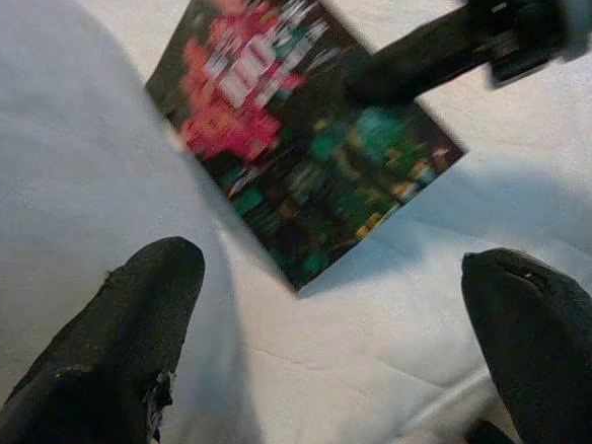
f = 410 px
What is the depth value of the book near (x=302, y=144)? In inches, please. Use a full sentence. The depth of the book near (x=302, y=144) is 11.0 in.
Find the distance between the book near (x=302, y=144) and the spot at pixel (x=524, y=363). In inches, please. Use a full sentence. The straight-line distance between the book near (x=302, y=144) and the spot at pixel (x=524, y=363) is 8.8 in.
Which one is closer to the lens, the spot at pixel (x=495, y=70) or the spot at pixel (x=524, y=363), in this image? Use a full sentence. In the depth comparison of the spot at pixel (x=495, y=70) and the spot at pixel (x=524, y=363), the closer one is the spot at pixel (x=524, y=363).
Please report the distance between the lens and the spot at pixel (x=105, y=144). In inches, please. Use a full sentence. The distance between the lens and the spot at pixel (x=105, y=144) is 7.4 in.
